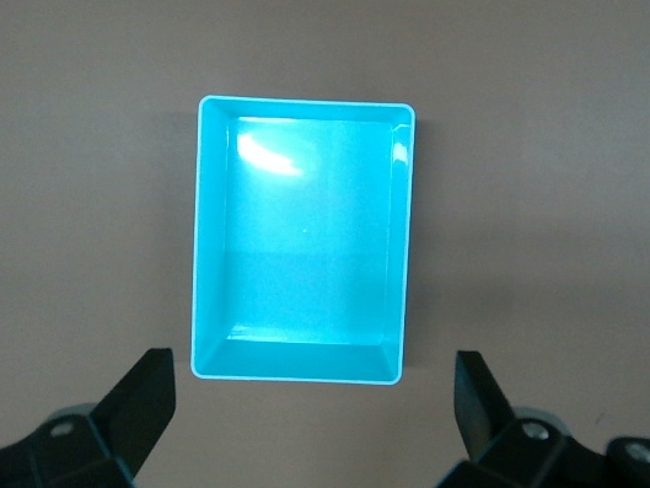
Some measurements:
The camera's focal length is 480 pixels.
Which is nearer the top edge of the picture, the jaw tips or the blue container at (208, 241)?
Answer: the blue container at (208, 241)
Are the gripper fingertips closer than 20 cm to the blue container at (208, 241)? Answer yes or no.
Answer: no
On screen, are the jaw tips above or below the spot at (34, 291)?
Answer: below
